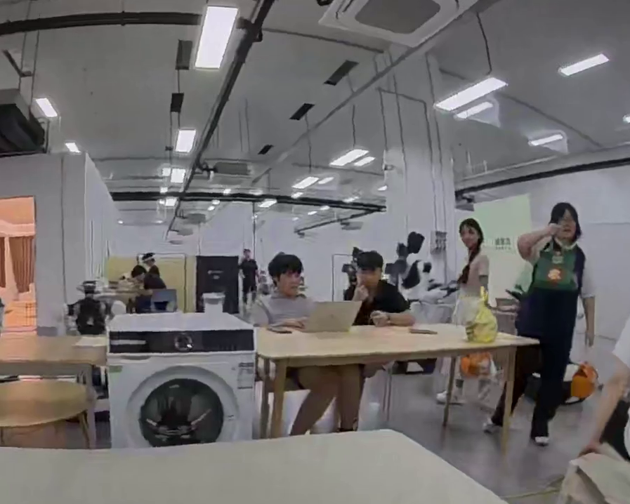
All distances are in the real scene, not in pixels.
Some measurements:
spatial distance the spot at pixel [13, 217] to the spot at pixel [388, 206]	637 centimetres
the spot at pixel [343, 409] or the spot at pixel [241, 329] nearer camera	The spot at pixel [241, 329]
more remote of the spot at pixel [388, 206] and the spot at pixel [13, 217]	The spot at pixel [388, 206]
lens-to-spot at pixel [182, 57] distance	664 centimetres
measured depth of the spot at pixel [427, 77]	710 centimetres
